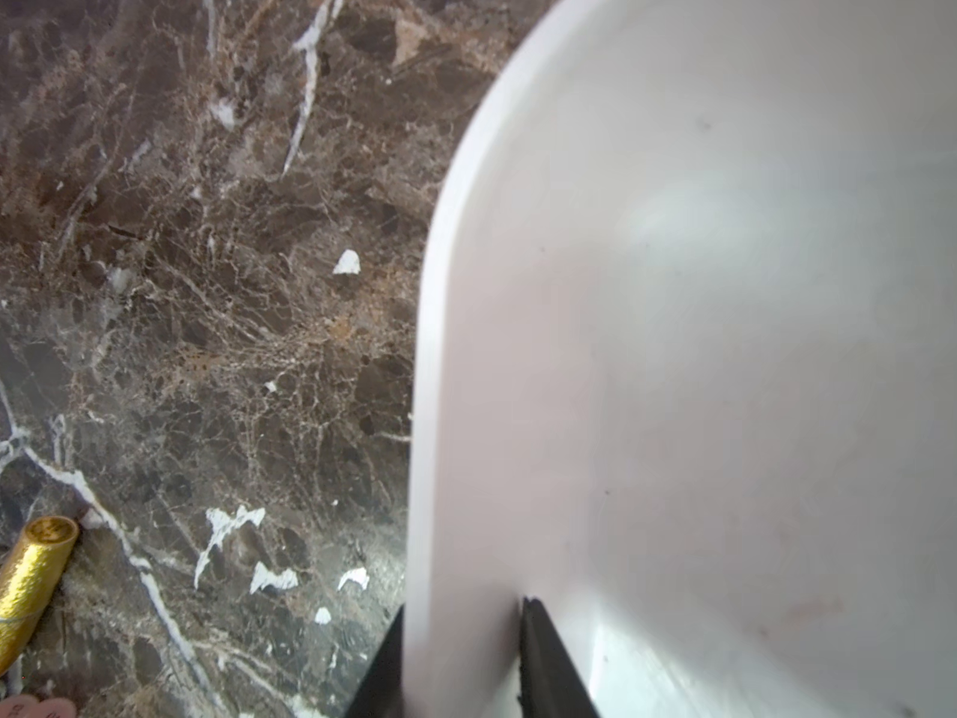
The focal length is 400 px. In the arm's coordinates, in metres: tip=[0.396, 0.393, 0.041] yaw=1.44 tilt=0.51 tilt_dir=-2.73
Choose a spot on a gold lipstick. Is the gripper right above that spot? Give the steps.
Gold lipstick: pixel (26, 581)
Going straight down, the gripper lands at: (470, 589)
Error right in the image ~ -0.192 m
Error up in the image ~ -0.036 m
Image right, in the arm's axes = (cos(yaw), sin(yaw)) = (cos(1.44), sin(1.44)) = (0.130, 0.991)
Image up, in the arm's axes = (-sin(yaw), cos(yaw)) = (-0.991, 0.130)
Move = error right * image right + error up * image up = -0.192 * (0.130, 0.991) + (-0.036) * (-0.991, 0.130) = (0.011, -0.195) m
Target = tip + move = (0.396, 0.393) + (0.011, -0.195) = (0.407, 0.198) m
Distance to move = sqrt(0.011**2 + (-0.195)**2) = 0.195 m
Lined up (within 0.02 m)? 0.195 >= 0.02, so no
